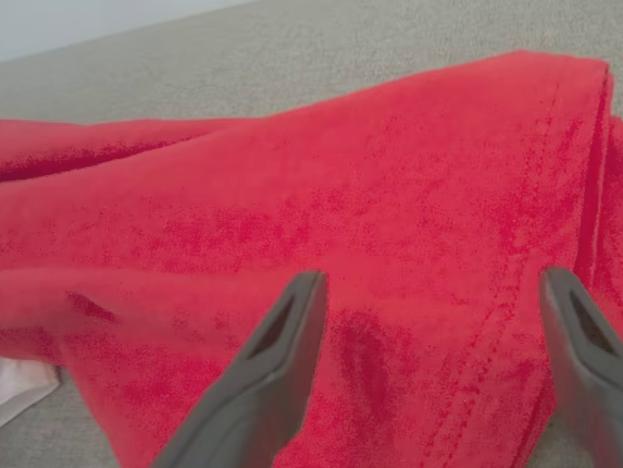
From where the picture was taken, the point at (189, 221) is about 195mm away.
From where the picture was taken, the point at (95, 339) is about 200mm away.
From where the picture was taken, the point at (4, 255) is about 224mm away.
